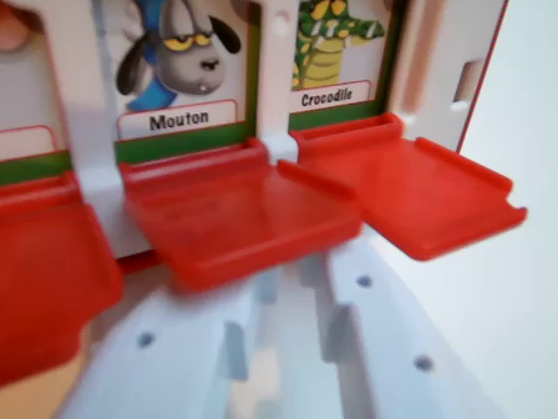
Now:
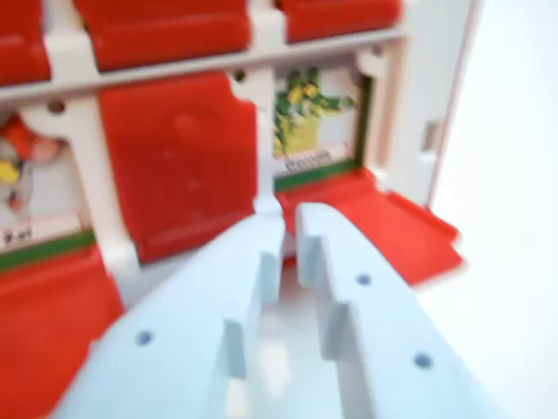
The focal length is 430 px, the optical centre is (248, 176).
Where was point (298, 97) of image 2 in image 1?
[324, 15]
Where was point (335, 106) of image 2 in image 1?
[363, 34]
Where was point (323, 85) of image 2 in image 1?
[352, 4]
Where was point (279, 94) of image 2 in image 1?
[304, 5]
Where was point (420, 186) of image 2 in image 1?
[450, 136]
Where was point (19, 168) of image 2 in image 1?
out of view
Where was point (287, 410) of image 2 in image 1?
[290, 390]
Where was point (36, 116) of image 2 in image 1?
out of view
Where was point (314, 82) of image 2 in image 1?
out of view
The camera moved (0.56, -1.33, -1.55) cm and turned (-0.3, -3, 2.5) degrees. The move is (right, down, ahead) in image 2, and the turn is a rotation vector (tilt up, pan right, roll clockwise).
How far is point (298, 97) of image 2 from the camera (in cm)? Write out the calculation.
In image 1: (324, 15)
Lens distortion: small
Without the rotation = (324, 15) rotated by (0.3, 3, -2.5) degrees = (340, 7)
Parallax in y = 7 - 97 = -90 px
Pixels from centre = 7 - 176 = -169 px
Depth = (focal length * move down - pixels from centre * move ahead) / parallax = (430 * (-1.33) - (-169) * (-1.55)) / (-90) = (-571.9 - 261.95) / (-90) = -833.85 / (-90) = 9.3 cm
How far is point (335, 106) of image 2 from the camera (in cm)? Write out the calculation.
In image 1: (363, 34)
Lens distortion: small
Without the rotation = (363, 34) rotated by (0.3, 3, -2.5) degrees = (381, 24)
Parallax in y = 24 - 106 = -82 px
Pixels from centre = 24 - 176 = -152 px
Depth = (focal length * move down - pixels from centre * move ahead) / parallax = (430 * (-1.33) - (-152) * (-1.55)) / (-82) = (-571.9 - 235.6) / (-82) = -807.5 / (-82) = 9.8 cm
